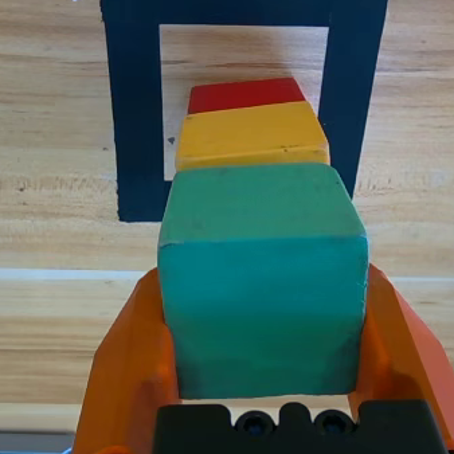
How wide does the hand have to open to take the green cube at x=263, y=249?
42 mm
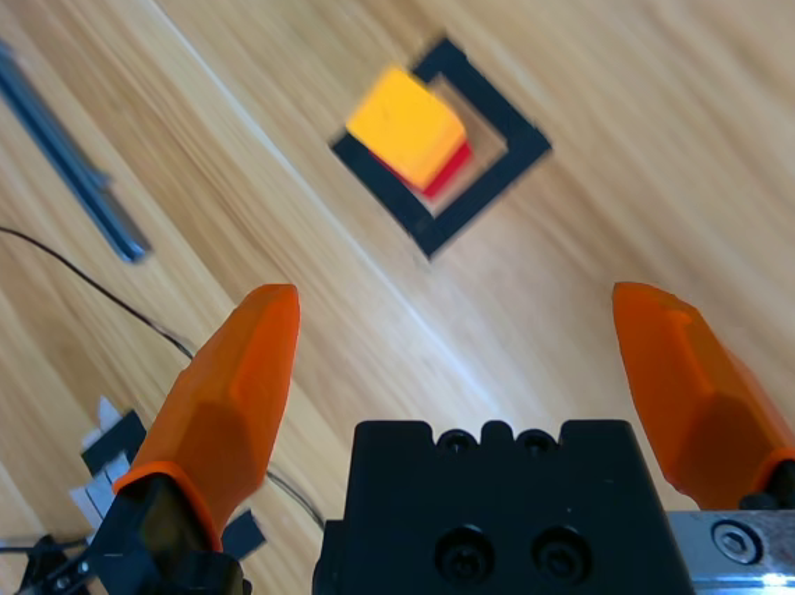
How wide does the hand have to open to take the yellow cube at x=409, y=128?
54 mm
